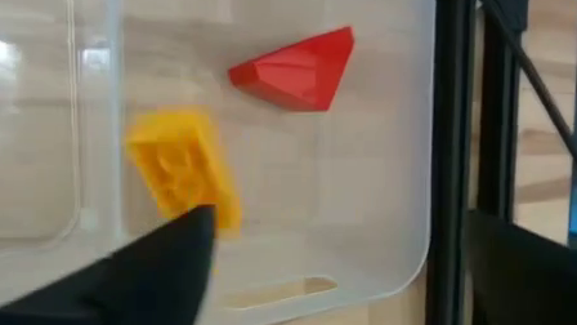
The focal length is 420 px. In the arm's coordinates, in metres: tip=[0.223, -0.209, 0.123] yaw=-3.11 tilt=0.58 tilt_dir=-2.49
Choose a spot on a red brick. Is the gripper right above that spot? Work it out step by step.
Red brick: at (295, 66)
Going straight down, the gripper lands at: (202, 177)
Gap right in the image ≈ 0.037 m
Gap up in the image ≈ 0.058 m
Image right, in the arm's axes = (cos(yaw), sin(yaw)) = (cos(-3.11), sin(-3.11)) = (-1.000, -0.032)
Image up, in the arm's axes = (-sin(yaw), cos(yaw)) = (0.032, -1.000)
Move = gap right * image right + gap up * image up = 0.037 * (-1.000, -0.032) + 0.058 * (0.032, -1.000) = (-0.035, -0.059) m
Target = tip + move = (0.223, -0.209) + (-0.035, -0.059) = (0.188, -0.268) m
Distance to move = sqrt((-0.035)^2 + (-0.059)^2) = 0.069 m
Lined up (within 0.02 m)? 0.069 >= 0.02, so no
